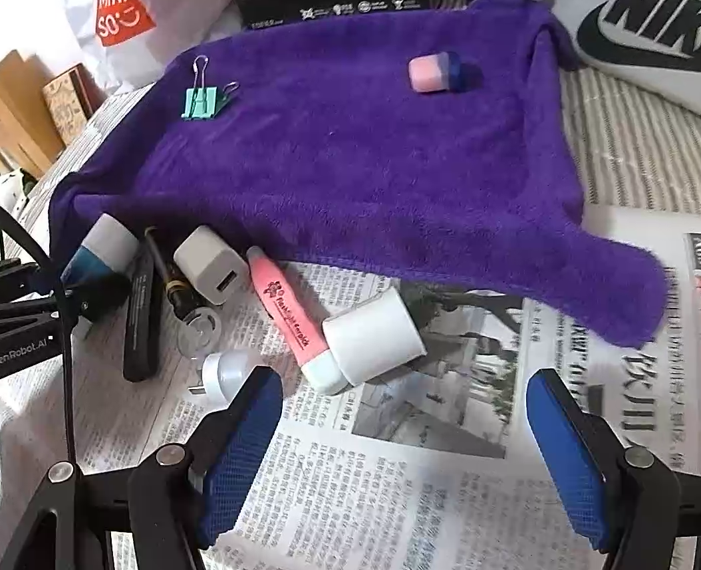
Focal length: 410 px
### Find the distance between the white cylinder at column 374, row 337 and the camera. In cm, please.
14.6 centimeters

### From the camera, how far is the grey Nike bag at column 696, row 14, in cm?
12.8 centimeters

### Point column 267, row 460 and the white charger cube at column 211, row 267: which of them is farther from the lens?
the white charger cube at column 211, row 267

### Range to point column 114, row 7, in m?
0.295 meters

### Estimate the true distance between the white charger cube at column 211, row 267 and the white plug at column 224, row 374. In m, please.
0.055 meters

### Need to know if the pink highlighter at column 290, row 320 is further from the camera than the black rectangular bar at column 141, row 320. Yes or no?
no

